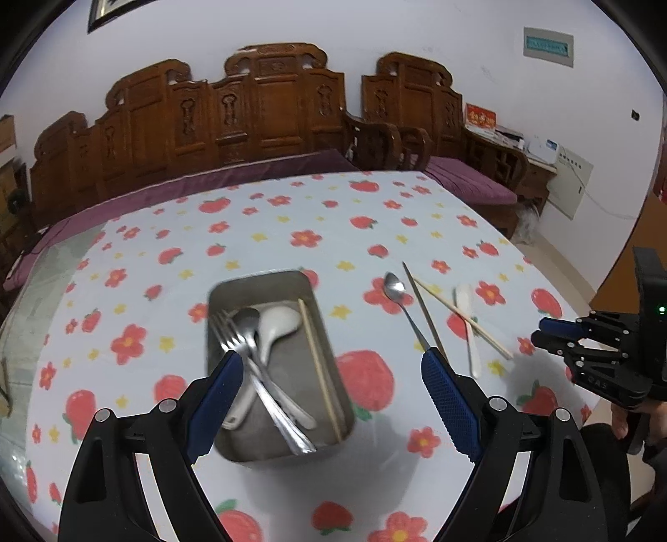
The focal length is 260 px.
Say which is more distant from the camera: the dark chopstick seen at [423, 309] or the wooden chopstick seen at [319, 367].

the dark chopstick

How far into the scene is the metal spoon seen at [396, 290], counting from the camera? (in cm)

roughly 34.4 cm

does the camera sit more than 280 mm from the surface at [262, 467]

no

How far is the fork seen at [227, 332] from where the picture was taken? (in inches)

roughly 10.2 in

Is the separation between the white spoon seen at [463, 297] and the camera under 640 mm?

yes

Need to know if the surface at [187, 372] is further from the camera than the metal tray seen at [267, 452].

yes

